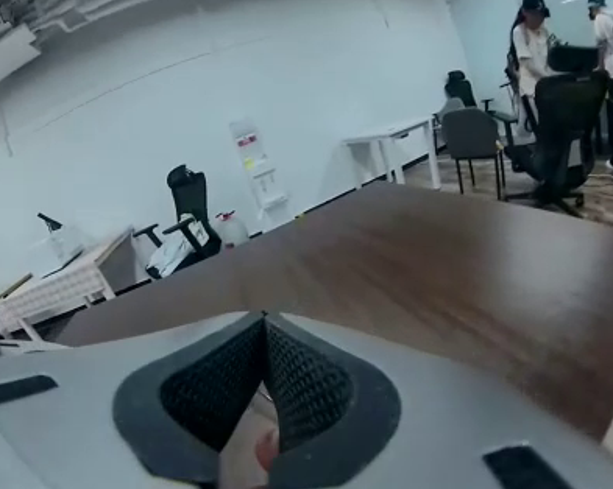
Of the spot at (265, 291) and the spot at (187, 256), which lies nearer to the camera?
The spot at (265, 291).
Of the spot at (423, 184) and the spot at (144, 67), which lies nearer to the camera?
The spot at (144, 67).
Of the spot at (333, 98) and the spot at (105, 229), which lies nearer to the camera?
The spot at (105, 229).
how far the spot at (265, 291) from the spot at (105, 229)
243 centimetres.
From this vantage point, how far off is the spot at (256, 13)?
175 centimetres.
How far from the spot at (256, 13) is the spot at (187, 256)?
256 centimetres.
